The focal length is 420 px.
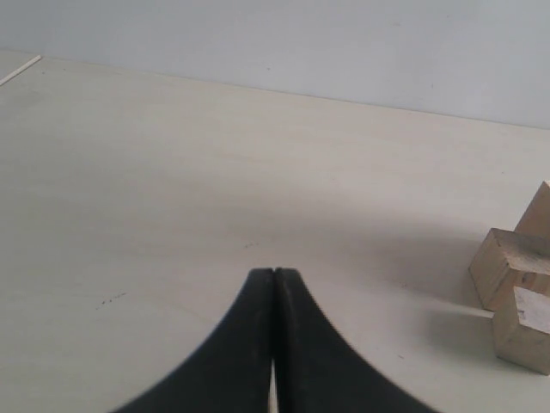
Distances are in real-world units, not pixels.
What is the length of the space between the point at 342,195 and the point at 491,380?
0.222 meters

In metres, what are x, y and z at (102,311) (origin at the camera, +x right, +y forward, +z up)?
(-0.125, 0.312, -0.090)

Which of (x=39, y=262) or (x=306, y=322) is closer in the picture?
(x=306, y=322)

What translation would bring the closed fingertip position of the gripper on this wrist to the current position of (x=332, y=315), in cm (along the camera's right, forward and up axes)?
(4.4, 21.3, -6.8)

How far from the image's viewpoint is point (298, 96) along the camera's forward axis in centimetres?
67.5

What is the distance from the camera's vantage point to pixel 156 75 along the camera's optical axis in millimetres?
677

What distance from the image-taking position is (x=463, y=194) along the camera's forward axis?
498 mm

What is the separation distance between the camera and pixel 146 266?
351 millimetres

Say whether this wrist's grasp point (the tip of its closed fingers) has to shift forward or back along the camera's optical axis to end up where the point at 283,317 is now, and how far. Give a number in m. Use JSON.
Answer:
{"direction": "back", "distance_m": 0.029}

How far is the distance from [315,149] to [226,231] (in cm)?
19.9

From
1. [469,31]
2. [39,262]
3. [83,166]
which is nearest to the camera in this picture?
[39,262]

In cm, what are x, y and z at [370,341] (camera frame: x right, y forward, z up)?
(7.3, 31.7, -11.4)

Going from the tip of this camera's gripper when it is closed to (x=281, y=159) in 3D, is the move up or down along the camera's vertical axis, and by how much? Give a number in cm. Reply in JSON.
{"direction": "up", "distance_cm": 6.6}

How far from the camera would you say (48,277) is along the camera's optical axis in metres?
0.331

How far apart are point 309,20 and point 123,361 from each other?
513mm

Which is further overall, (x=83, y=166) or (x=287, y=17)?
(x=287, y=17)

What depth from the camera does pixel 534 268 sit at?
1.090 ft

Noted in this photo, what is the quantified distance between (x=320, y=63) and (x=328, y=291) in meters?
0.413

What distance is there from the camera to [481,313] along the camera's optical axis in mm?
352

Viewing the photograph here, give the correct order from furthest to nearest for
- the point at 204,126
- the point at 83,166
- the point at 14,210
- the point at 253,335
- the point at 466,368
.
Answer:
the point at 204,126, the point at 83,166, the point at 14,210, the point at 466,368, the point at 253,335

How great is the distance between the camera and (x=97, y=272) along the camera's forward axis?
340mm

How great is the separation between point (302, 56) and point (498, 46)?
0.285 m

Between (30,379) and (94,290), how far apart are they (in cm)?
7.4

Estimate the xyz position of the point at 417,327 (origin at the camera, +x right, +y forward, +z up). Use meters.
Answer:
(0.112, 0.332, -0.109)

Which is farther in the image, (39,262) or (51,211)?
(51,211)

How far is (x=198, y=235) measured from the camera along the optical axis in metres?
0.388

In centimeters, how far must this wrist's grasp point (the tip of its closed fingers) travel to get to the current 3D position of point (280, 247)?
26.9
